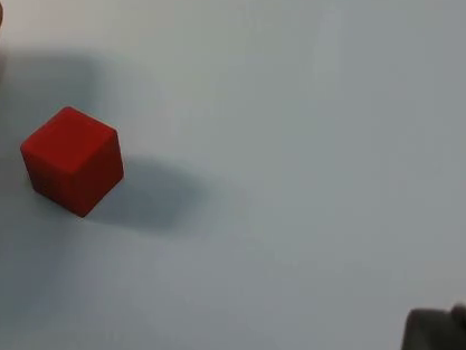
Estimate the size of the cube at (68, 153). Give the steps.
Real size ≈ 6.8 cm
Edge pixels: (41, 126), (108, 193)
Size in the image = √((108 − 41)² + (193 − 126)²) = 95 px
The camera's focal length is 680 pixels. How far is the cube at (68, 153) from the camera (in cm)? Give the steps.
Distance from the camera = focal length × real size / size in the image = 680 × 6.8 / 95 = 48.7 cm
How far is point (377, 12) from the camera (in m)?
0.645
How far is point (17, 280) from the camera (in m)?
0.463
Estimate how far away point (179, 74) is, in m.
0.597
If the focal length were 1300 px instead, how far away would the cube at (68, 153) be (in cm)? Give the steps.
Distance from the camera = focal length × real size / size in the image = 1300 × 6.8 / 95 = 93.1 cm
